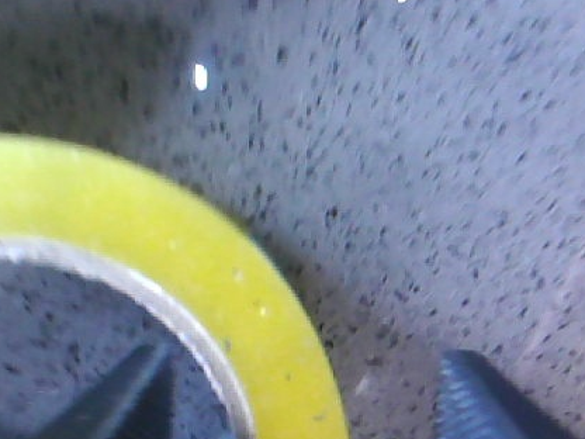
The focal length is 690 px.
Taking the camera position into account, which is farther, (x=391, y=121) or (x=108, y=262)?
(x=391, y=121)

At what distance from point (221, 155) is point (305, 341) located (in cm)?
6.5

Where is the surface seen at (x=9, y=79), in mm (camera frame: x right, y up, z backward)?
(-64, 32, -160)

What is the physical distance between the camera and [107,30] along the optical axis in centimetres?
16.1

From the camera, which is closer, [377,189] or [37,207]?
[37,207]

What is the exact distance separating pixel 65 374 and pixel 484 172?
112 millimetres

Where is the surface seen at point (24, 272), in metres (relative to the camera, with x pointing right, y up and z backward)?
(-0.061, -0.012, -0.160)

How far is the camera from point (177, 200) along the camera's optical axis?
0.111 metres

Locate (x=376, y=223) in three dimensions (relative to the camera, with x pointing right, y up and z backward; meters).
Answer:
(0.021, -0.001, -0.169)

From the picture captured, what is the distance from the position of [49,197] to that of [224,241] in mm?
28

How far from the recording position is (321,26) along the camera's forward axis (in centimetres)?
16.5

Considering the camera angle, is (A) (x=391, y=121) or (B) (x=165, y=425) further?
(A) (x=391, y=121)

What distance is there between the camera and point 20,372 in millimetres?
162

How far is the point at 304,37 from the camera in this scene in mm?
165

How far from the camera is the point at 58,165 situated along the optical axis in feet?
0.358

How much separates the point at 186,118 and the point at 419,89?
2.23 inches

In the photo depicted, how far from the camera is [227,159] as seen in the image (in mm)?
165

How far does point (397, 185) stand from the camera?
169mm

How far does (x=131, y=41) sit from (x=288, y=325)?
0.275 ft

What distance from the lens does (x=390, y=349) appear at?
0.562 ft
